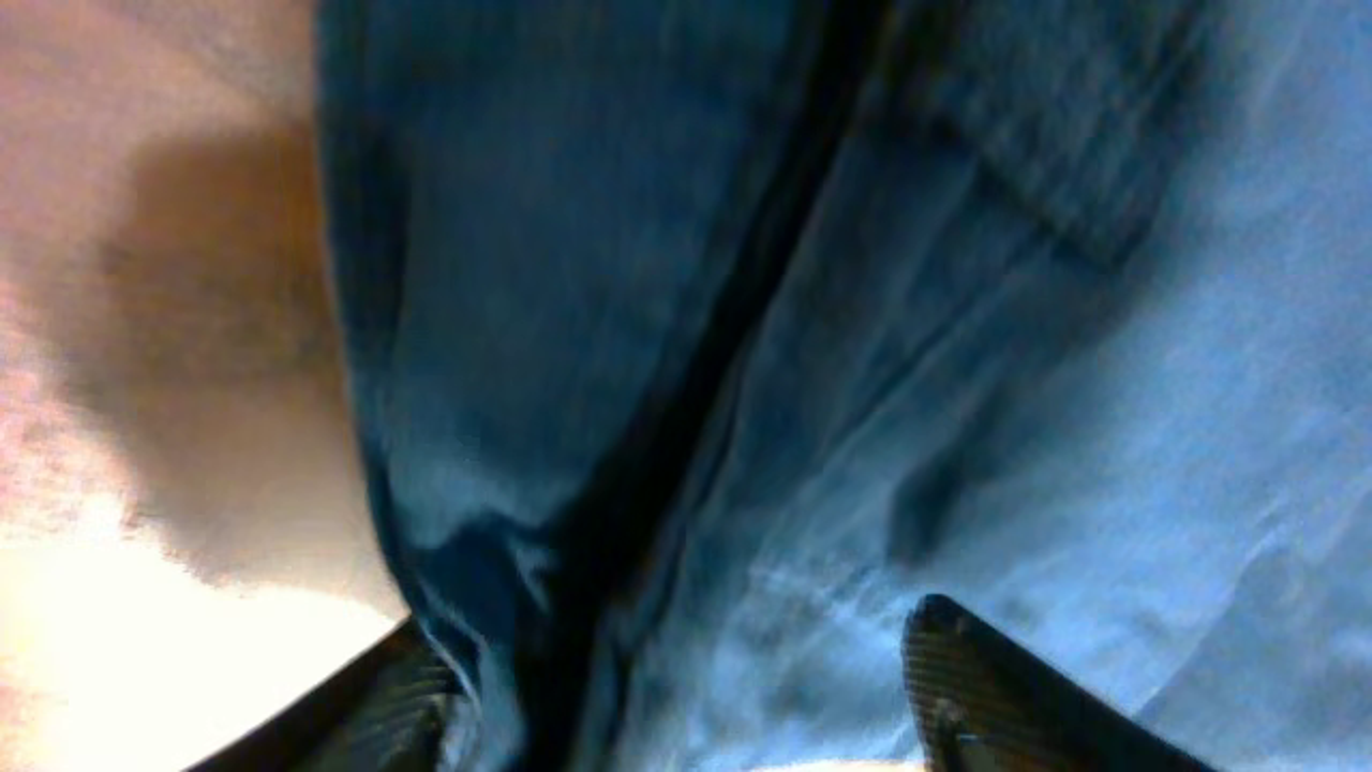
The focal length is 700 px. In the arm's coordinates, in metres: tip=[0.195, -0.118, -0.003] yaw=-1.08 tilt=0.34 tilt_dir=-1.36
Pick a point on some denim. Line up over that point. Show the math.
Denim: at (687, 429)
Spot straight below the gripper: (669, 606)
Error right in the image ≈ 0.003 m
Error up in the image ≈ 0.029 m
Image right, in the arm's axes = (cos(yaw), sin(yaw)) = (cos(-1.08), sin(-1.08)) = (0.471, -0.882)
Image up, in the arm's axes = (-sin(yaw), cos(yaw)) = (0.882, 0.471)
Move = error right · image right + error up · image up = 0.003 · (0.471, -0.882) + 0.029 · (0.882, 0.471) = (0.027, 0.011) m
New position = tip + move = (0.195, -0.118) + (0.027, 0.011) = (0.222, -0.107) m
Distance to move = √(0.027² + 0.011²) = 0.029 m
Lined up before the move (within 0.02 m)? 0.029 ≥ 0.02, so no
